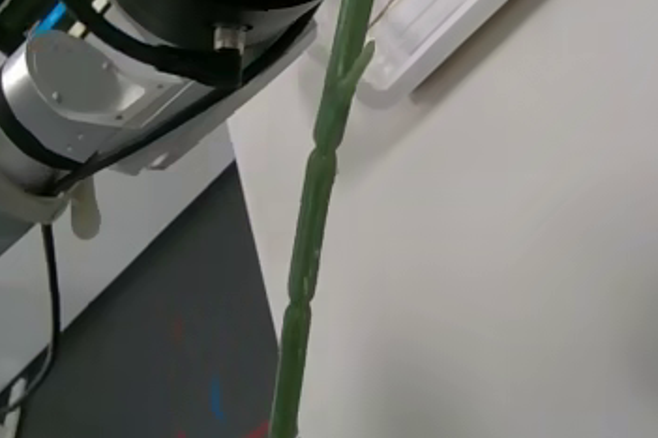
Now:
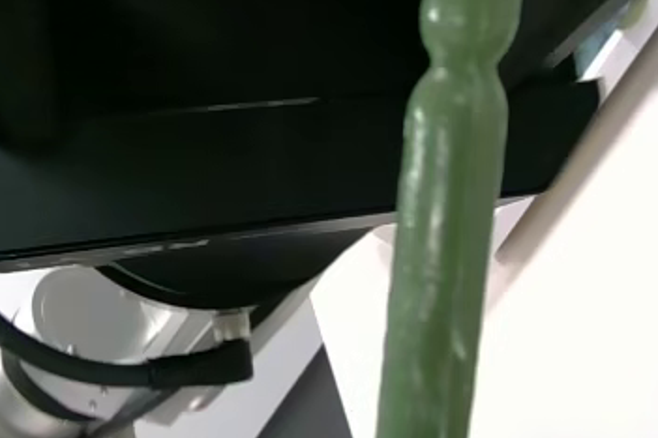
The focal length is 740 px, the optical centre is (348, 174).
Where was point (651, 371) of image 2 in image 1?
[525, 196]
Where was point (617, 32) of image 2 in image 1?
out of view
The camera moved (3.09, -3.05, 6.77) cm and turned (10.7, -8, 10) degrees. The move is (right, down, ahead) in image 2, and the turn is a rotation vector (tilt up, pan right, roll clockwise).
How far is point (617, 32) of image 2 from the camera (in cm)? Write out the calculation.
Same point in image 1: out of view, so can't triangulate
Estimated depth: about 53.2 cm
